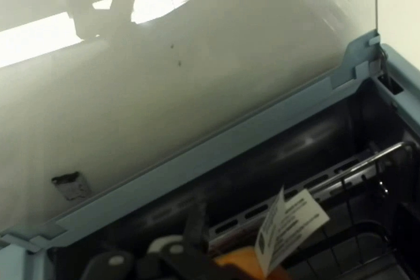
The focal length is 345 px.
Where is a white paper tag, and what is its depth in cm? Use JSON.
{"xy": [290, 230], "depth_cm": 16.8}
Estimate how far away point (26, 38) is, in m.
0.168
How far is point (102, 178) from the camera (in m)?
0.252
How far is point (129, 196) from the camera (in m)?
0.216
